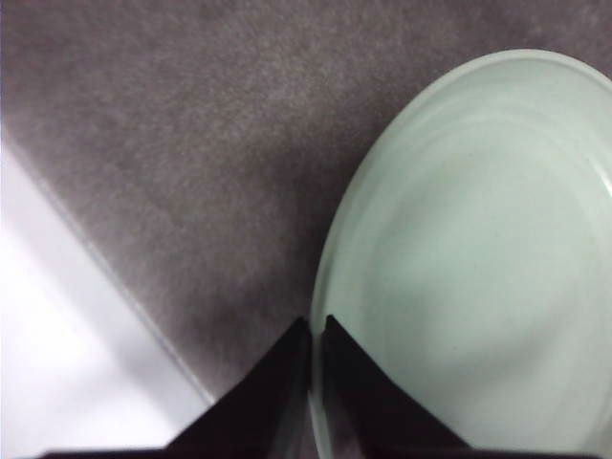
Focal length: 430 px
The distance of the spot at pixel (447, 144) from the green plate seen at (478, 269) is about 5.1 centimeters.
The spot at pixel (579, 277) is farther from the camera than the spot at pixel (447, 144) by 2.9 centimeters.
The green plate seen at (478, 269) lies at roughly 16.8 centimeters from the camera.
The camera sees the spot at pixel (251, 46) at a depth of 16.4 centimeters.
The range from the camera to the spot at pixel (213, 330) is 16.6 centimeters.
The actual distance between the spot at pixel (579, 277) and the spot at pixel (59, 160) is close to 20.4 centimeters.
